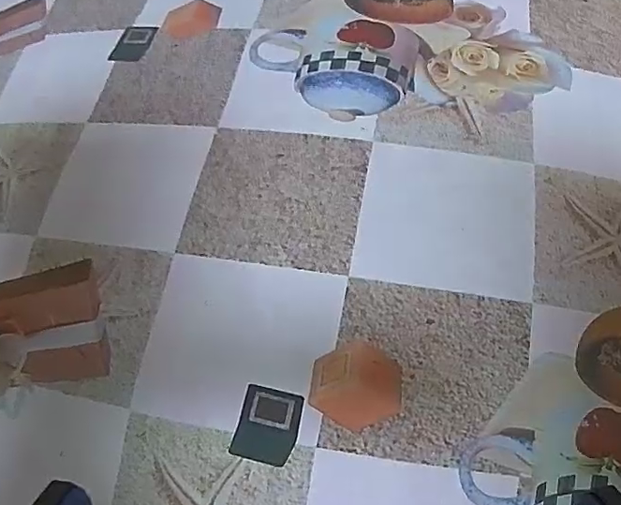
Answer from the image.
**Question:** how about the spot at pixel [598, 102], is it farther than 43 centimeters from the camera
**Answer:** no

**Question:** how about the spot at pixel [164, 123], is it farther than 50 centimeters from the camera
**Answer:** no

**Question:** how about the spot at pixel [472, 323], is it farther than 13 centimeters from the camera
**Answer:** yes

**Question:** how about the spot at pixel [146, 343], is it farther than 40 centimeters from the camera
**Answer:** no

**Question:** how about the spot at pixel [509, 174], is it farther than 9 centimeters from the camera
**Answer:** yes

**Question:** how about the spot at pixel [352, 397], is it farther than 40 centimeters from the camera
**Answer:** no

